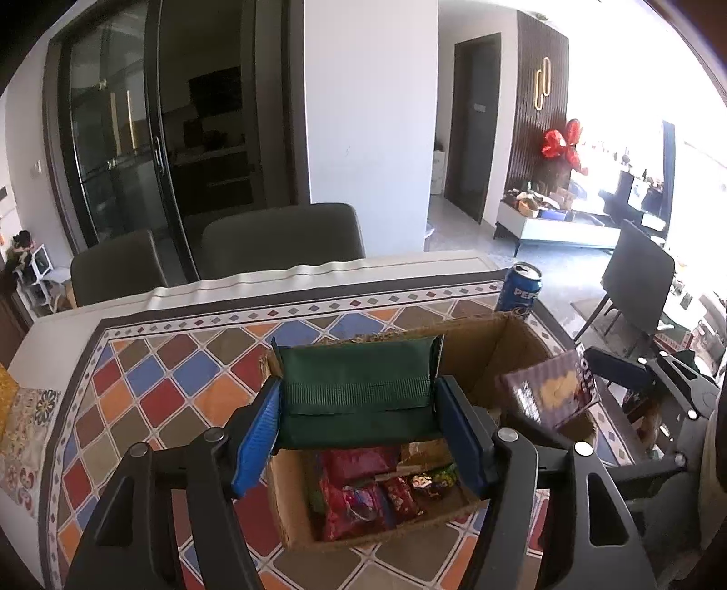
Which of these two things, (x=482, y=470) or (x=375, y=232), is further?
(x=375, y=232)

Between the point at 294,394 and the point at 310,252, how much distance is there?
0.532 metres

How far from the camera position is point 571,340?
1.341 ft

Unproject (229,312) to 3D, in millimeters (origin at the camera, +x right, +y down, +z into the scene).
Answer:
(-240, 8, 477)

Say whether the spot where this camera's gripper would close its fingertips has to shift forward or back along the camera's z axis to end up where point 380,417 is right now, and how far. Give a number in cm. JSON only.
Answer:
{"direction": "back", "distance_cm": 2.1}

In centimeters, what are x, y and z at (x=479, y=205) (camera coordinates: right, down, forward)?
(129.9, -112.6, 269.6)

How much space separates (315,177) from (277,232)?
71.5 centimetres

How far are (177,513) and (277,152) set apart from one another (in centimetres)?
142.4

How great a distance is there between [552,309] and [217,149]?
3.587m

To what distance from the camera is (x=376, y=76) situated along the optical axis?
89.6 cm

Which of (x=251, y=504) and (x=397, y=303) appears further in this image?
(x=397, y=303)

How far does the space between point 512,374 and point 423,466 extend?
17.5 cm

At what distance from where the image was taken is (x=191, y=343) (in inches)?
16.31

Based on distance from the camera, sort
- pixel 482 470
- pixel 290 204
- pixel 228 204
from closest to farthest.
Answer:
1. pixel 482 470
2. pixel 290 204
3. pixel 228 204

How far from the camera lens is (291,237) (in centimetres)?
59.4

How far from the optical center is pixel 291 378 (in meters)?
0.116

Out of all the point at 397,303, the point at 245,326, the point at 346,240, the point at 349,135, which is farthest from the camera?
the point at 349,135

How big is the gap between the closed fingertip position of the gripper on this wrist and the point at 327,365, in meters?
0.021

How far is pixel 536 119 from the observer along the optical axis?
164.7 cm

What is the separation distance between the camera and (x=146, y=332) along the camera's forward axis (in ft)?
1.409

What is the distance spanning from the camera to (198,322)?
0.456 meters

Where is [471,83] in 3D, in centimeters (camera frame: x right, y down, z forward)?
(124.6, -251.7, 216.6)

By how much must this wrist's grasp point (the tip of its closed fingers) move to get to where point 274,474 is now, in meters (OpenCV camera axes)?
(-0.049, 0.061, 0.005)

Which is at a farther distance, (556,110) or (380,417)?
(556,110)

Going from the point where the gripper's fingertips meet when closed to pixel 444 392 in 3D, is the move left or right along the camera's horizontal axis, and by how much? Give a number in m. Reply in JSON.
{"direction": "right", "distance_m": 0.034}

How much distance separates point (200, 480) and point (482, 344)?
266 mm

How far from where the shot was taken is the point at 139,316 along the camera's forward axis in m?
0.467
